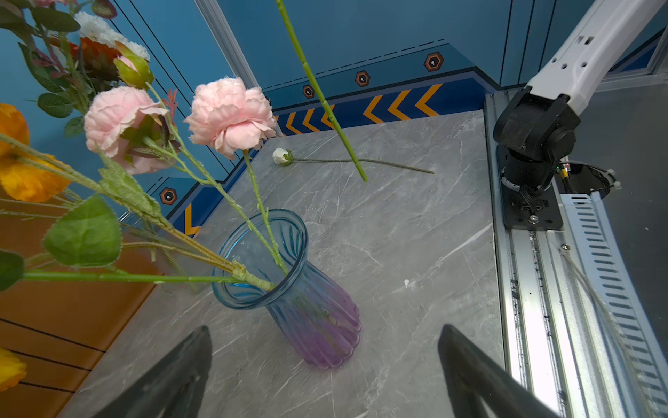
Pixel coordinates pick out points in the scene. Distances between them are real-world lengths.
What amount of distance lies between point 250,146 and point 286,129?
0.790 meters

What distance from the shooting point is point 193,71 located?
694 mm

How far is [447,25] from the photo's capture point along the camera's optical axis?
0.555 meters

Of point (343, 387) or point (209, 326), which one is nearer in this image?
point (343, 387)

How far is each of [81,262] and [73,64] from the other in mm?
265

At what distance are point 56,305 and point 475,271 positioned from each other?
0.780m

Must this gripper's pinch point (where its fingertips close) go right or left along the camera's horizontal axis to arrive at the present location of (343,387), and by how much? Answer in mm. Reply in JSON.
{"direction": "right", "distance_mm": 26}

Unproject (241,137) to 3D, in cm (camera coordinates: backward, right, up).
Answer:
(-20.9, -7.5, 5.6)

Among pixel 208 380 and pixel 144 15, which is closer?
pixel 208 380

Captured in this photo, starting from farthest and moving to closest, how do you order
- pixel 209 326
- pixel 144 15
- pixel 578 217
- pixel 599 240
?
pixel 144 15
pixel 209 326
pixel 578 217
pixel 599 240

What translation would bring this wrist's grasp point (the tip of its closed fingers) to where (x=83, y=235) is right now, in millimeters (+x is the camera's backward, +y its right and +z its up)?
(-38, -136, 34)

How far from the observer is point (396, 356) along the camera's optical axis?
32.1 cm

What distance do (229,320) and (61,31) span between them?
436 millimetres

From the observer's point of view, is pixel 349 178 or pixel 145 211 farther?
pixel 349 178

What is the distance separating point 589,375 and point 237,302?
375 mm

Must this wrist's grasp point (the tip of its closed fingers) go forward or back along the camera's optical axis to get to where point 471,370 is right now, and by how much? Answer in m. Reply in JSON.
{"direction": "back", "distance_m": 0.019}

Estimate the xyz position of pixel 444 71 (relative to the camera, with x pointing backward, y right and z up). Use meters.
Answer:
(-0.621, 0.316, 0.330)

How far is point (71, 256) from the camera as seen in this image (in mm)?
136

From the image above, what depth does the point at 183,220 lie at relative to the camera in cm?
68.2

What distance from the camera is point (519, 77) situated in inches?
22.57

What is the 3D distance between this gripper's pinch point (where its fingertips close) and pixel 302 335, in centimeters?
20.5

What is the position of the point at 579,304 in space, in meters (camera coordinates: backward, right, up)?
(-0.292, 0.317, -0.117)

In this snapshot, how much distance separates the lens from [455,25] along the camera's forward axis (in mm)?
549

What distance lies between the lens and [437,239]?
409 millimetres

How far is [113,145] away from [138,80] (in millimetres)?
68

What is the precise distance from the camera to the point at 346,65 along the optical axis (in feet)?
2.301

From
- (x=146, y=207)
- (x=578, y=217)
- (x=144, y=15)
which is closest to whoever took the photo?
(x=146, y=207)
